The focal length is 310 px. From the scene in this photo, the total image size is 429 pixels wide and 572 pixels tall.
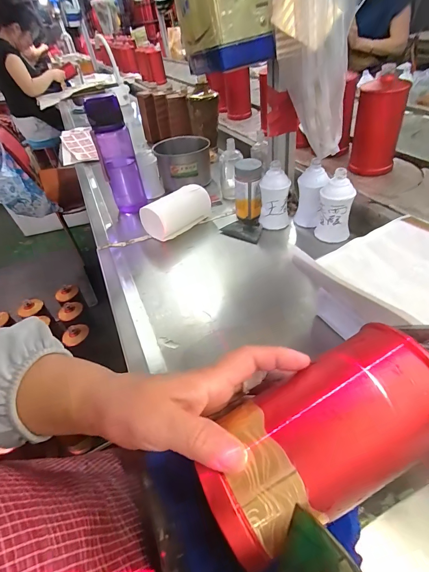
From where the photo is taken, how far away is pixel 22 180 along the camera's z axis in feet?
4.139

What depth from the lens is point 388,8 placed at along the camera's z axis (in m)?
1.476

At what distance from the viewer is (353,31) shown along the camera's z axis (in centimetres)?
154.1

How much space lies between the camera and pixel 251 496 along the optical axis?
17.7cm

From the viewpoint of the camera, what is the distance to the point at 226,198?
722 millimetres

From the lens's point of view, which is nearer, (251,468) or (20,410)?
(251,468)

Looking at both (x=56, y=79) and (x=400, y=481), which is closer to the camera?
(x=400, y=481)

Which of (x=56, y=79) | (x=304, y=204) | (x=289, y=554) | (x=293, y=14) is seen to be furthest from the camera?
(x=56, y=79)

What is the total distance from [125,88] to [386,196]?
1.671 meters

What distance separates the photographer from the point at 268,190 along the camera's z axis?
0.560 m

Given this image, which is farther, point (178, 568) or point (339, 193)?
point (339, 193)

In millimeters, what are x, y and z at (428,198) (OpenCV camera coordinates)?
(399, -163, 571)

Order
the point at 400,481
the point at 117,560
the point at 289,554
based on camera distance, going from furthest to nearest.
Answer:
the point at 400,481
the point at 117,560
the point at 289,554

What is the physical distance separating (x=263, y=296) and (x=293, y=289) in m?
0.070

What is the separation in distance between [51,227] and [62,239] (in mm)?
332

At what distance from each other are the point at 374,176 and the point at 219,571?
712 mm

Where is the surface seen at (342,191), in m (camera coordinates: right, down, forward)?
(0.208, -0.153, 0.500)

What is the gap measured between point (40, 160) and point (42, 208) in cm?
144.7

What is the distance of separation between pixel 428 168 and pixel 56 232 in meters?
2.107

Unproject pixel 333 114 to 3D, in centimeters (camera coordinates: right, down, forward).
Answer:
(16.9, -24.3, 43.6)

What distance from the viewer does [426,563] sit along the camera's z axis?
22.8 centimetres

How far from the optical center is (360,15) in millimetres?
1511

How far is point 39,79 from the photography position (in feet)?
6.581
